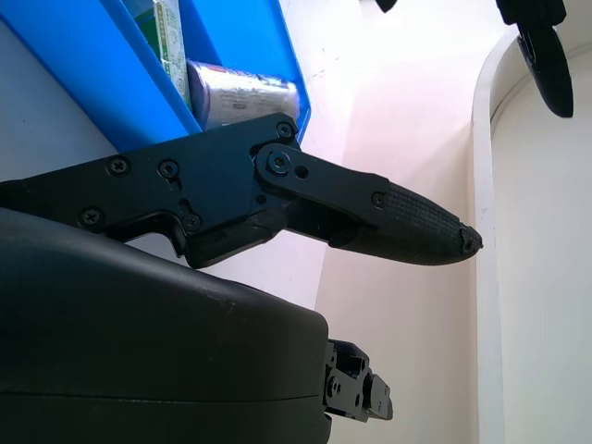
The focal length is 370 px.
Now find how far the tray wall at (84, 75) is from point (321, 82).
38.4 cm
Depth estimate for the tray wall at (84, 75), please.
18.1 cm
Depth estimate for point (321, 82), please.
51.8 cm
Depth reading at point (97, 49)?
16.4 cm
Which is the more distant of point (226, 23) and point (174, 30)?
Point (226, 23)
